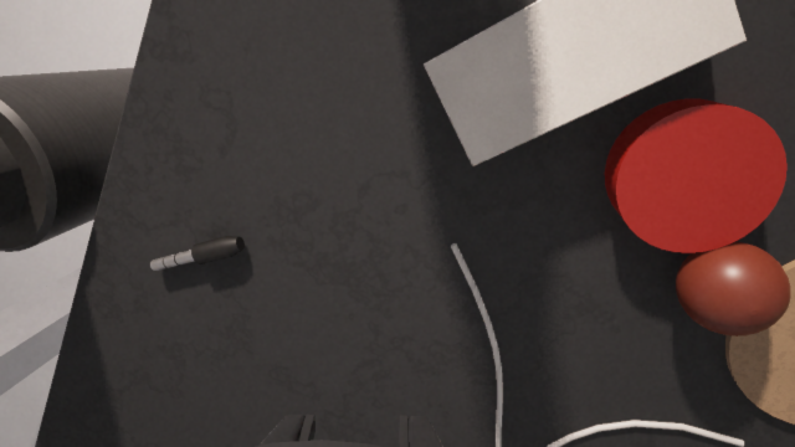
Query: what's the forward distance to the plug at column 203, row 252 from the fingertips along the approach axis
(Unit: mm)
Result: 123
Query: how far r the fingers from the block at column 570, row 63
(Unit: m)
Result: 0.135
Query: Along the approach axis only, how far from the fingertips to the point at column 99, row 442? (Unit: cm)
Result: 16.6
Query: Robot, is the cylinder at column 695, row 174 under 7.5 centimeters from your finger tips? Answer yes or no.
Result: No
